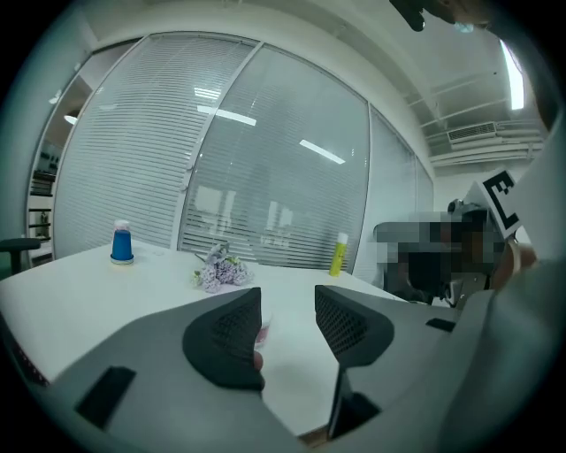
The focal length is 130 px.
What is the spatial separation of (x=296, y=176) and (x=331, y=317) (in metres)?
0.671

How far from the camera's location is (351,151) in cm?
79.0

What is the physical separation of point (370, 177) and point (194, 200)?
1.112 m

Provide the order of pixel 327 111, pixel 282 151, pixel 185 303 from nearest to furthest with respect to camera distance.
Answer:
pixel 185 303 < pixel 282 151 < pixel 327 111

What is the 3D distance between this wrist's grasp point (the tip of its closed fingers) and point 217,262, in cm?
31.1

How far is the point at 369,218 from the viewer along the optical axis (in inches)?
34.39

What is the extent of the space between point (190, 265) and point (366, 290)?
0.717 meters

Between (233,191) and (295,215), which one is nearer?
(233,191)

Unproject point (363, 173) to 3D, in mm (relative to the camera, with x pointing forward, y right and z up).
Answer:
(835, 566, 351)

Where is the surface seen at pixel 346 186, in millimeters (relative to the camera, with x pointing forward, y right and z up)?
(782, 397, 234)

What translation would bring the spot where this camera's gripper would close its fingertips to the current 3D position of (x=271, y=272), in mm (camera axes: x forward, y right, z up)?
(442, -57, -157)

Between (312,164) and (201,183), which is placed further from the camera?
(312,164)

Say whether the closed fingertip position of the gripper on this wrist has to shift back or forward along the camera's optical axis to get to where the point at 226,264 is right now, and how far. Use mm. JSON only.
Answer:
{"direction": "forward", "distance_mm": 247}

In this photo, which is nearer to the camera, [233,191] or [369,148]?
[233,191]

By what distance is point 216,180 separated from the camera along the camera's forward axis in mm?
542

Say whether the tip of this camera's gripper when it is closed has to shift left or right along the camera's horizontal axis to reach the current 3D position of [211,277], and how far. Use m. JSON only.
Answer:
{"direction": "left", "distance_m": 0.188}

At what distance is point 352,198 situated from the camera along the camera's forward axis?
2.644 feet

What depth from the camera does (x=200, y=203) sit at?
1.720ft

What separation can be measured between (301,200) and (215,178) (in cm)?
42.9

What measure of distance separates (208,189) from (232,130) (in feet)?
1.017

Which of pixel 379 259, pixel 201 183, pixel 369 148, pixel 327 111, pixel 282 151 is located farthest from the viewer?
pixel 379 259

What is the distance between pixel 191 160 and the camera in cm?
48.0

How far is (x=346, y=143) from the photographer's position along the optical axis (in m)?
0.771

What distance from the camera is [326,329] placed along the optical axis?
7.8cm

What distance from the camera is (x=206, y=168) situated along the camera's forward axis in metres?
0.520

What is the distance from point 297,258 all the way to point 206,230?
0.473 m

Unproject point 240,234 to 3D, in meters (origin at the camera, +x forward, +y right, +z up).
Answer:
(0.599, -0.196, -0.054)
